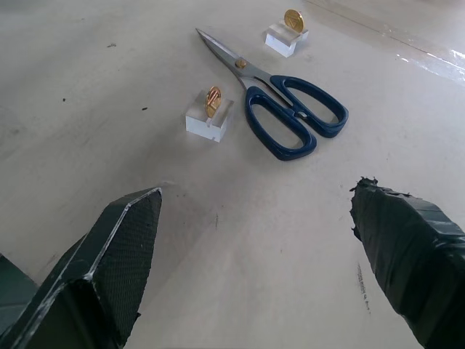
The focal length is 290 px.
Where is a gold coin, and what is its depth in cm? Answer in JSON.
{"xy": [293, 18], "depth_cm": 27.9}
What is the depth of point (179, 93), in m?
0.240
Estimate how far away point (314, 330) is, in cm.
15.3
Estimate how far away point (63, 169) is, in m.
0.191
